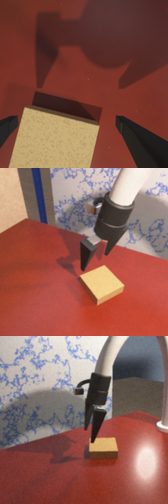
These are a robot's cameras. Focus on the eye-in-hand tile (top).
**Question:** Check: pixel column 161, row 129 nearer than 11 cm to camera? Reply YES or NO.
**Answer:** NO

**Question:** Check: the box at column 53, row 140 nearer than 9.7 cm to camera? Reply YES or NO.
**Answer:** NO

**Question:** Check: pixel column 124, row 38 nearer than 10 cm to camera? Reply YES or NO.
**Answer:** NO

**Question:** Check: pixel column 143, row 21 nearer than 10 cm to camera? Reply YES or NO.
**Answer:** NO

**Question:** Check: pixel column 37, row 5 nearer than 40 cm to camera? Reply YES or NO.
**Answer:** YES

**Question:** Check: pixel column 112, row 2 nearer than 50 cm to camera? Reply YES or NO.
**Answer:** YES

